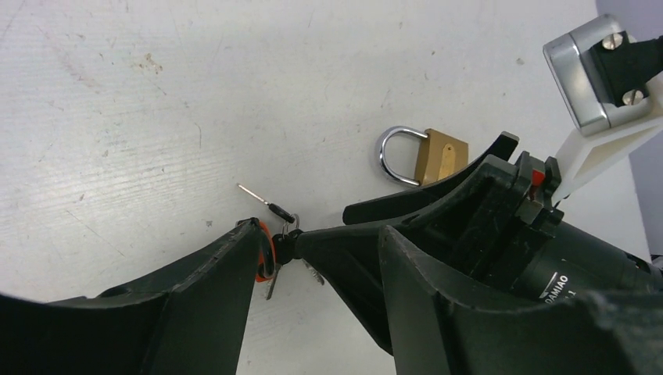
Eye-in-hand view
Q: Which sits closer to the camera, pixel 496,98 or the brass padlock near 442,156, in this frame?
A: brass padlock near 442,156
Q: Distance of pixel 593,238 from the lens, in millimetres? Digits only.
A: 149
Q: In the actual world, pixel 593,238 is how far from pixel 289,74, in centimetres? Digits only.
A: 24.4
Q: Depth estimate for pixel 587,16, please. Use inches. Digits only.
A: 18.3
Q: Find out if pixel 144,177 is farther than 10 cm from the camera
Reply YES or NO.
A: YES.
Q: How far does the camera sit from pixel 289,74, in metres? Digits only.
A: 0.294
